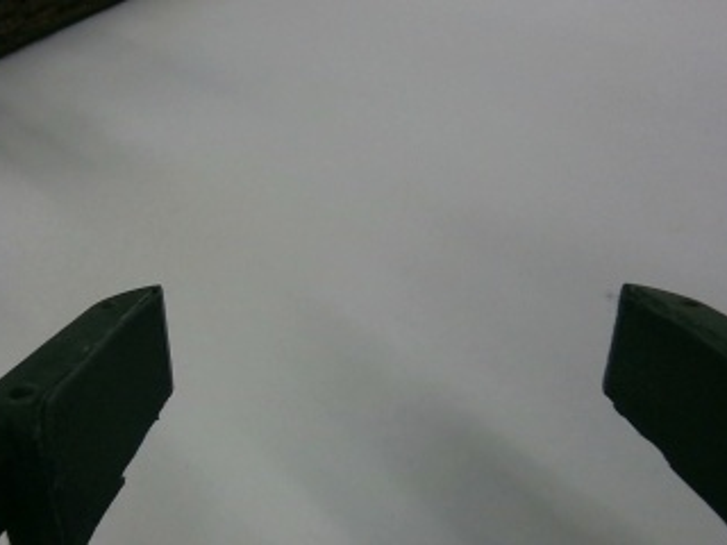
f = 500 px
### So is the spot at (444,105) further from the camera than 60 cm, would you say?
no

### Range to the spot at (355,421)? Give it in centimeters. A rough figure will do.
15

### Estimate the camera's range to the spot at (600,498). Give it in centimeters. A rough figure will do.
13

### I need to know: is the spot at (123,144) over 50 cm from the camera?
no

### What depth would a depth sensor at the camera report for the spot at (241,348)? Give it in centimeters. A rough figure will do.
17

